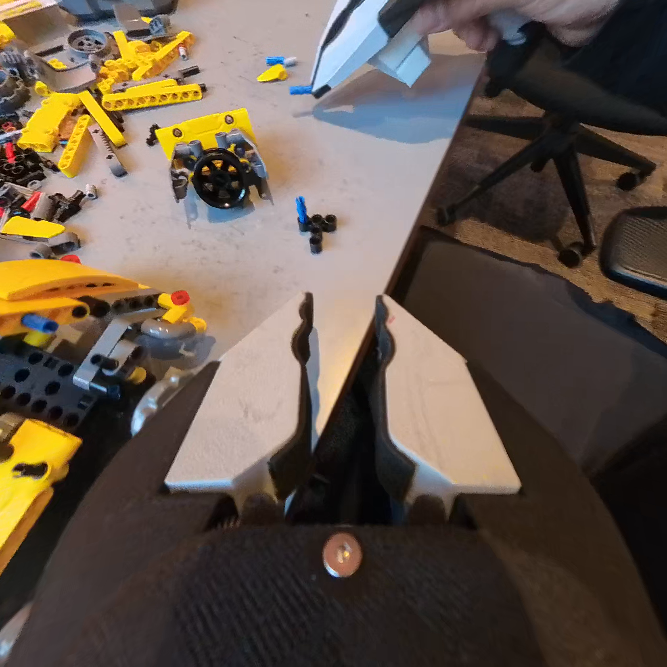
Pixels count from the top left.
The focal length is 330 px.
How far from the camera would you say the surface at (625, 74) is? Use a full sentence.
The surface at (625, 74) sits 19.9 centimetres from the camera.
Please tell me whether the surface at (515, 53) or the surface at (553, 450) is farther from the camera. Use a full sentence.
Between the surface at (515, 53) and the surface at (553, 450), the greater distance from the camera belongs to the surface at (515, 53).
The surface at (330, 193) is how far from the camera? Use a full sentence.
In this image, the depth of the surface at (330, 193) is roughly 21.4 centimetres.
Quick one: depth of the surface at (34, 343)? Use a full sentence.
In camera coordinates, the surface at (34, 343) has a depth of 14.9 centimetres.
Quick one: the surface at (137, 445) or the surface at (14, 565), which is farther out from the camera? Use a full sentence.
Depth comparison of the surface at (14, 565) and the surface at (137, 445): the farther is the surface at (14, 565).
What's the distance between the surface at (515, 53) and the surface at (625, 74)? Use a full sentence.
A straight line from the surface at (515, 53) to the surface at (625, 74) would be 7.2 centimetres long.
